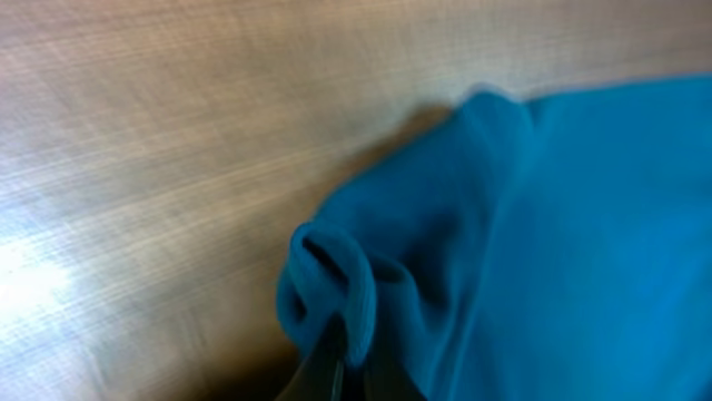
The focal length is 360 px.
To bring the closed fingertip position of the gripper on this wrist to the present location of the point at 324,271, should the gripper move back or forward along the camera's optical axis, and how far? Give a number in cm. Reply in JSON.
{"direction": "forward", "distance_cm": 4.0}

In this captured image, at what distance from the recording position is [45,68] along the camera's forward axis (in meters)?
0.132

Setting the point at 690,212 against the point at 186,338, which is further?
the point at 690,212

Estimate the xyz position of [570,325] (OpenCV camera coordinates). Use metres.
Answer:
(0.132, 0.077, 0.222)

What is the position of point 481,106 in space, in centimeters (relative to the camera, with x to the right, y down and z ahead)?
(6.7, -5.1, 19.3)

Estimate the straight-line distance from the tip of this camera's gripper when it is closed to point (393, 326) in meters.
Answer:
0.079

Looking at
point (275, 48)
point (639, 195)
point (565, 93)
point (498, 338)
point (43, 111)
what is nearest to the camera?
point (43, 111)

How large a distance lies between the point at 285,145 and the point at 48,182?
89mm

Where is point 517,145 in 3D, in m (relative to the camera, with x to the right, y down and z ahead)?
(0.092, -0.032, 0.204)

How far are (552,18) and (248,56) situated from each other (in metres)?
0.190

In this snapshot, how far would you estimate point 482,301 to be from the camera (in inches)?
7.77

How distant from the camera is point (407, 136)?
18.6cm

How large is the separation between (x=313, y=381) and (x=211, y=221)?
0.354ft

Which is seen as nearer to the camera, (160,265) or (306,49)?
(160,265)

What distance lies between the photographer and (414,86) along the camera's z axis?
188mm

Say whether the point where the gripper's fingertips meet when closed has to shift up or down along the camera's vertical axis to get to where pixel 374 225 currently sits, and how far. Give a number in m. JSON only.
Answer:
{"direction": "up", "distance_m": 0.022}

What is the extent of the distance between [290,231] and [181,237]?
0.045m

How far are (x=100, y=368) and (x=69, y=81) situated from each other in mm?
109

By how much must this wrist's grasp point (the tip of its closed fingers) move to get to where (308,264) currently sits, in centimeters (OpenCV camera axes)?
(-1.7, -1.0, 4.3)

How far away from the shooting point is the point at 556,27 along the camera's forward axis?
22.5 cm

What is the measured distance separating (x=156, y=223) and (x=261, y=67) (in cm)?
8.0

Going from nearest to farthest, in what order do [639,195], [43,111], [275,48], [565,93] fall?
[43,111], [275,48], [565,93], [639,195]

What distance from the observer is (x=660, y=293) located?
255mm

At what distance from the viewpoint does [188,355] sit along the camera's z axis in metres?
0.147

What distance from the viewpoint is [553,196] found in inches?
8.64

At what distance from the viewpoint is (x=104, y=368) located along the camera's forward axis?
0.137m

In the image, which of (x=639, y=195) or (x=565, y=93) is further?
(x=639, y=195)
